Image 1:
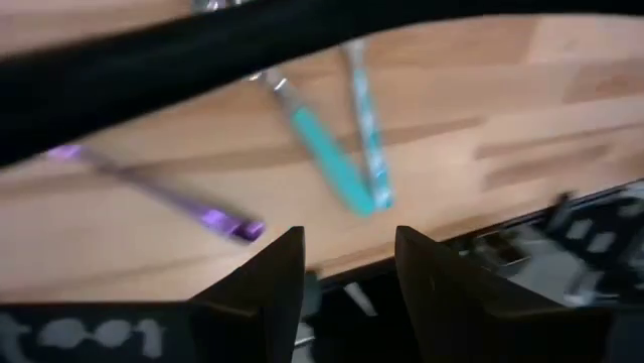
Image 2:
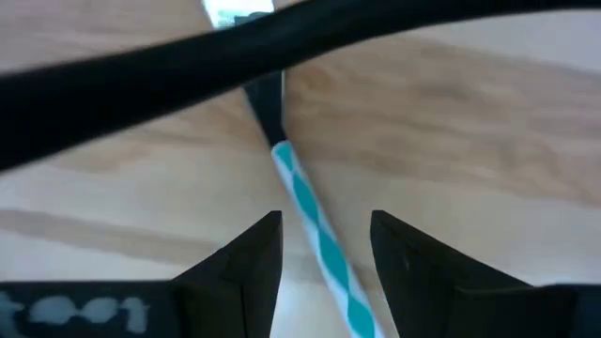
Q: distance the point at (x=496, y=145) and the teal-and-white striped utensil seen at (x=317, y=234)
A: About 7.4 centimetres
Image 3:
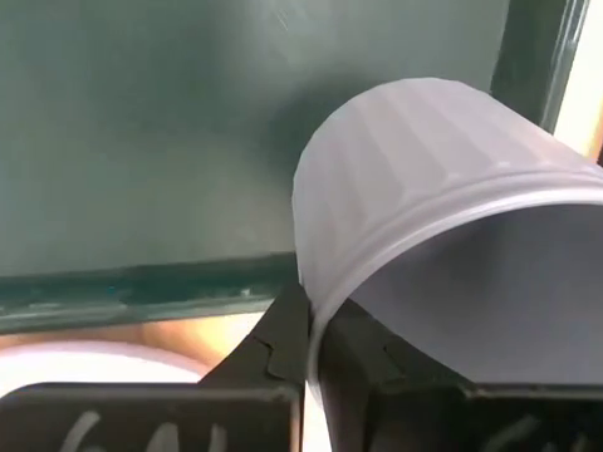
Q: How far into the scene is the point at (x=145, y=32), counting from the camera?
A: About 16.0 centimetres
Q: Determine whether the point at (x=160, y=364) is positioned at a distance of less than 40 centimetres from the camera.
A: Yes
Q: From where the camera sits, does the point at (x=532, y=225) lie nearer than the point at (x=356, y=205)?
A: No
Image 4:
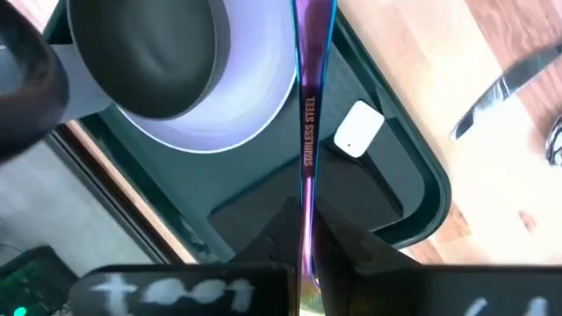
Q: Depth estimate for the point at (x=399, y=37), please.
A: About 25.6 centimetres
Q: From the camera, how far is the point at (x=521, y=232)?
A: About 29.2 centimetres
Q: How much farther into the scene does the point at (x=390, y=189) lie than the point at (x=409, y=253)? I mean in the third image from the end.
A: About 4.1 centimetres
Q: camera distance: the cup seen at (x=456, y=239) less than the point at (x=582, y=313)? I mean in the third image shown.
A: No
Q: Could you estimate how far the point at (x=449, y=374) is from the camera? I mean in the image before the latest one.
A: About 6.2 centimetres
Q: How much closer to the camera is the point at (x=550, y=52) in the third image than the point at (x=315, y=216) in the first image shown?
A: 8.2 centimetres
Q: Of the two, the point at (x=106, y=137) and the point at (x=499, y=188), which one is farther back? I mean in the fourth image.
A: The point at (x=106, y=137)
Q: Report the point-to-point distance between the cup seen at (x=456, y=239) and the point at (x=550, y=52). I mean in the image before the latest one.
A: About 9.6 centimetres
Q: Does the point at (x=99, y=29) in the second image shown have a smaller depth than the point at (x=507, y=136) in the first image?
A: Yes
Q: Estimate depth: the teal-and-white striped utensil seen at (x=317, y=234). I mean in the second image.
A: About 12.4 centimetres
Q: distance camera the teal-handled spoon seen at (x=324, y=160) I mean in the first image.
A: About 22.8 centimetres
